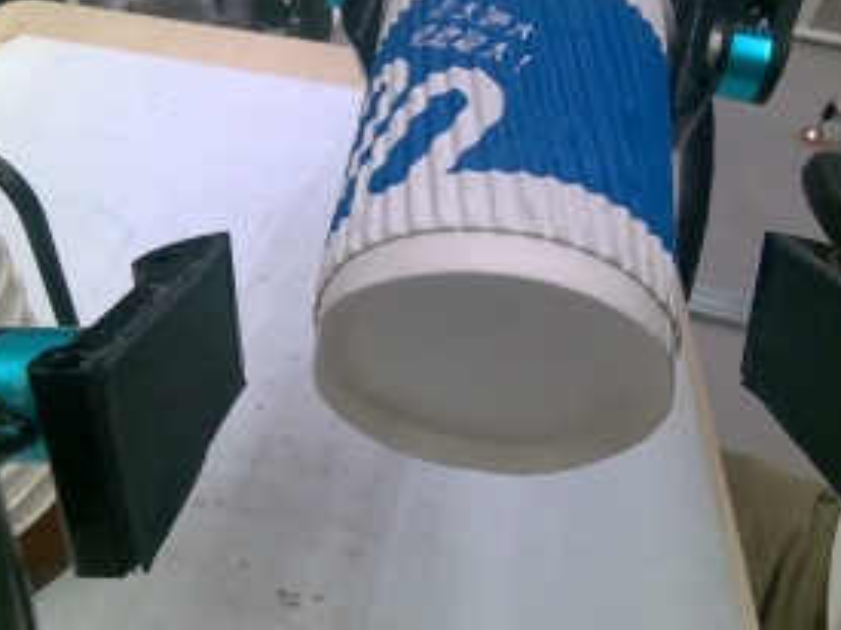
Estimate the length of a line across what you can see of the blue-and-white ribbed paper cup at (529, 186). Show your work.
Physical size: about 5.4 cm
Opposite edges: (344, 186), (671, 186)
Apparent size = 671 - 344 = 327 px
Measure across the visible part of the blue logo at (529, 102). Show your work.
Physical size: about 5.4 cm
Opposite edges: (369, 94), (668, 110)
Apparent size = sqrt((668 - 369)^2 + (110 - 94)^2) = 299 px
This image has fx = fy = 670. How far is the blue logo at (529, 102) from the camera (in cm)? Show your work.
Distance from the camera = focal length * physical size / apparent size = 670 * 5.4 / 299 = 12.1 cm
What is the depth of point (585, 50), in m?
0.112
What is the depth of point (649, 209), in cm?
10.3
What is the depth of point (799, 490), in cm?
38.8
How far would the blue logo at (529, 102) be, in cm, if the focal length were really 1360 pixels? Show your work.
Distance from the camera = focal length * physical size / apparent size = 1360 * 5.4 / 299 = 24.6 cm
